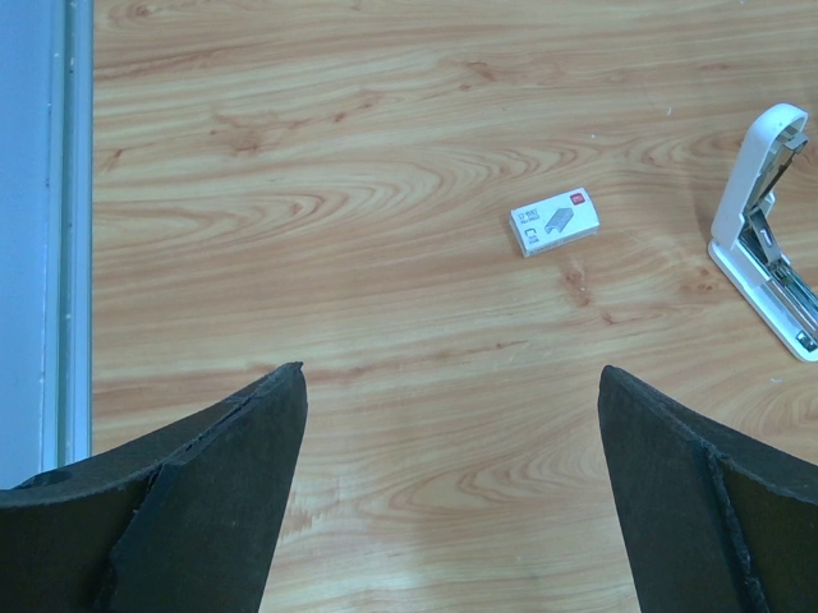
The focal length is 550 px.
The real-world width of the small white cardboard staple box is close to 33 mm.
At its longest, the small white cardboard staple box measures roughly 56 mm.
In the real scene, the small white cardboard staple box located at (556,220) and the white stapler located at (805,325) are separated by 174 mm, point to point.
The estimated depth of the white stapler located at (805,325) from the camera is 353 mm.
